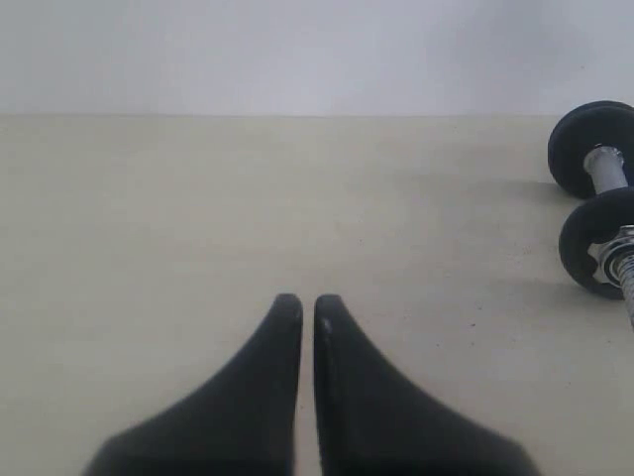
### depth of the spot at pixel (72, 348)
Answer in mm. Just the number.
344

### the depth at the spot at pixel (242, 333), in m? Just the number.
0.353

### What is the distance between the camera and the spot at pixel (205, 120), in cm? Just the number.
67.1

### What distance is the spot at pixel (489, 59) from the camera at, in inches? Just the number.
24.7

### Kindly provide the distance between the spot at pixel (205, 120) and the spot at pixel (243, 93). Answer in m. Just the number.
0.063

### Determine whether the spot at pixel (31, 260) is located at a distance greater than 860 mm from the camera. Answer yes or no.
No

